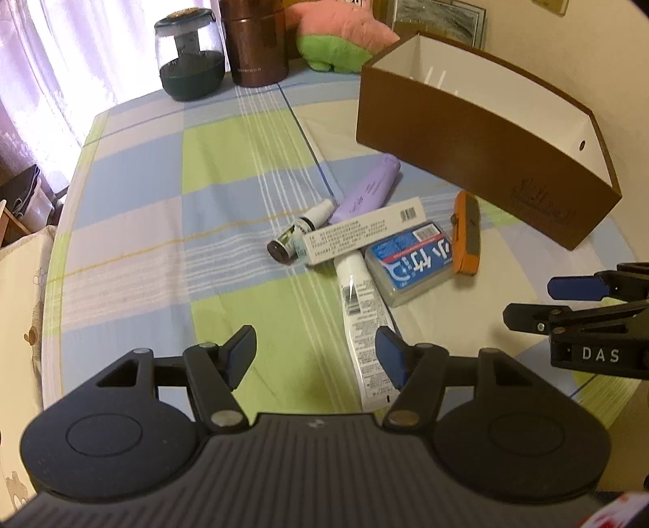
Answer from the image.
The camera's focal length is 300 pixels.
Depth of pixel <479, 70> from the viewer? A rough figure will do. Looks like 384 millimeters.
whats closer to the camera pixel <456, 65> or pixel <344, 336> pixel <344, 336>
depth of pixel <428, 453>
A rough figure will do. 48 millimeters from the camera.
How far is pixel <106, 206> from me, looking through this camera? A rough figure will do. Somewhere near 334 millimeters.
